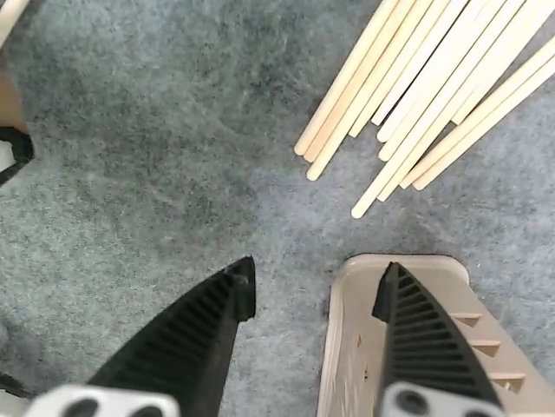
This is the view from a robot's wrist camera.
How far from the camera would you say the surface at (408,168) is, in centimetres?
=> 18.4 centimetres.
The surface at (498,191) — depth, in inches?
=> 7.7 inches.
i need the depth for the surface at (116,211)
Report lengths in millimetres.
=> 191 millimetres.
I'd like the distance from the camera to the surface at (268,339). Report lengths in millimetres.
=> 226 millimetres.
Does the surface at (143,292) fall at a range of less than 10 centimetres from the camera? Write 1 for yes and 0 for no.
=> 0
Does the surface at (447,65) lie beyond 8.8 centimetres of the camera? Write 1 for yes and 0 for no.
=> 1
